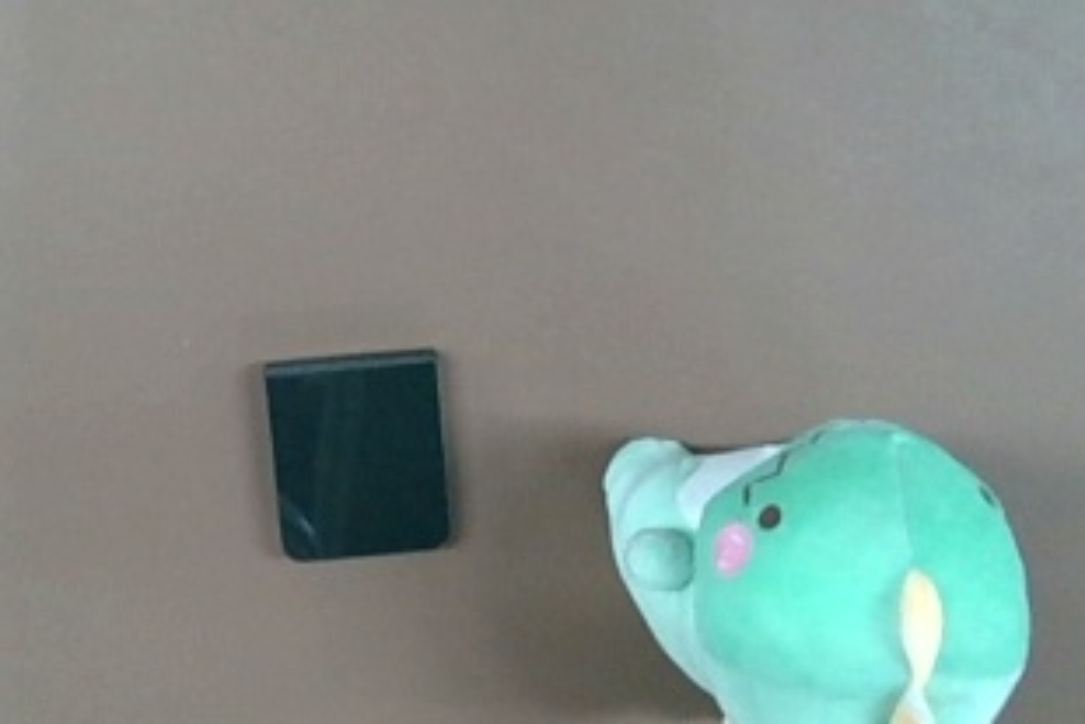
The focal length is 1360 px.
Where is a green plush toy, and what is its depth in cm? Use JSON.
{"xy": [831, 582], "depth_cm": 40.9}
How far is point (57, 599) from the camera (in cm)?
58.5
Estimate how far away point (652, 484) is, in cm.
53.3
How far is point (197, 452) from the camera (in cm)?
57.5
